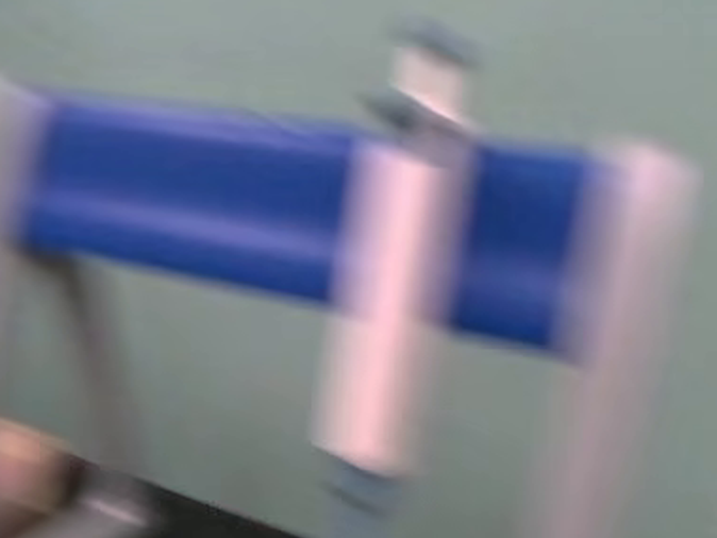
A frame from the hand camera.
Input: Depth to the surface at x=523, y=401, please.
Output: ~0.673 m
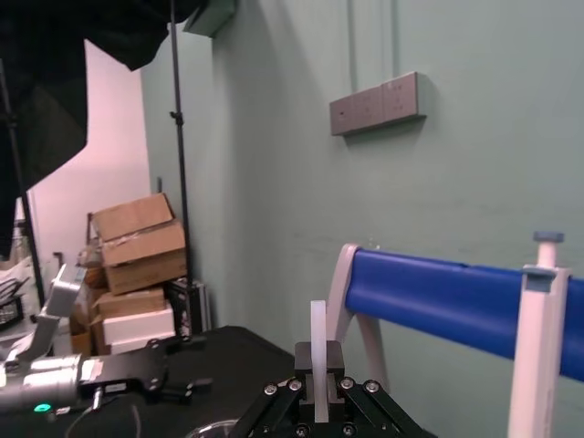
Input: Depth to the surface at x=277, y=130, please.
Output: ~1.199 m
